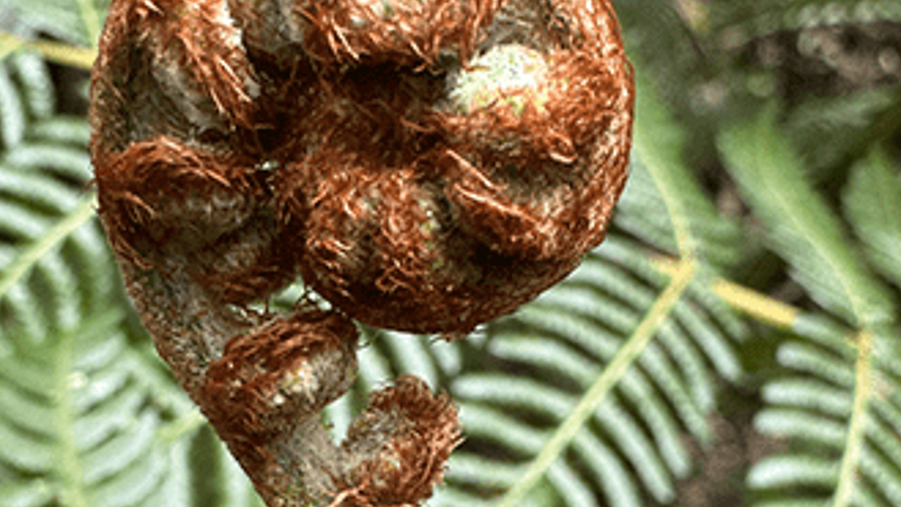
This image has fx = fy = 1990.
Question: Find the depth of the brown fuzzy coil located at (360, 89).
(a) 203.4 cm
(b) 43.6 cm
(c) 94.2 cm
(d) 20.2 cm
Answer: (d)

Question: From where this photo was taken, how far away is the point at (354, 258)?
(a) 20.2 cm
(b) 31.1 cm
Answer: (a)

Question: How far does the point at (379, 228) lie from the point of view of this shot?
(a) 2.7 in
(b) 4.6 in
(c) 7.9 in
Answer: (c)

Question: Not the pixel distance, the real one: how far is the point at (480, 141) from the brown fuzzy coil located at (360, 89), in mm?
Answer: 14 mm

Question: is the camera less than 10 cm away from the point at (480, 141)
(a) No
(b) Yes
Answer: (a)

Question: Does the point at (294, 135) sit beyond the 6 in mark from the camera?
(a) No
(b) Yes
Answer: (b)

